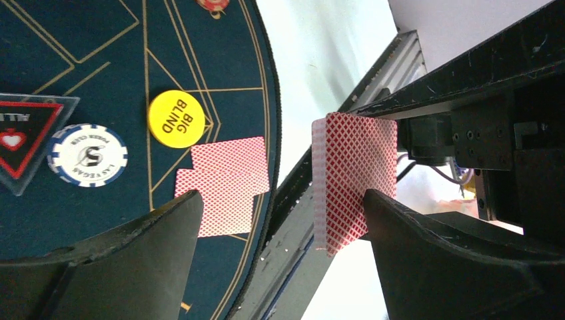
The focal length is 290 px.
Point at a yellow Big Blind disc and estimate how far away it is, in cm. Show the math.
Position in the image: (177, 119)
Opposite edges: (147, 119), (206, 119)
Span in the image = 206 - 147 = 59 px
Real span ≈ 5.1 cm
Distance = focal length × real span / span in the image = 290 × 5.1 / 59 = 25.1 cm
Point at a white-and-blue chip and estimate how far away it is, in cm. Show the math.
Position in the image: (86, 155)
Opposite edges: (87, 124), (87, 187)
Span in the image = 187 - 124 = 63 px
Real span ≈ 4.0 cm
Distance = focal length × real span / span in the image = 290 × 4.0 / 63 = 18.4 cm
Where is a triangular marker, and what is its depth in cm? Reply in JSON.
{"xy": [20, 140], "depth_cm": 17.5}
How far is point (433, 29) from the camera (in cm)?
60.9
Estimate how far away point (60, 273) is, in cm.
5.4
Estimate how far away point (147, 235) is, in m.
0.088
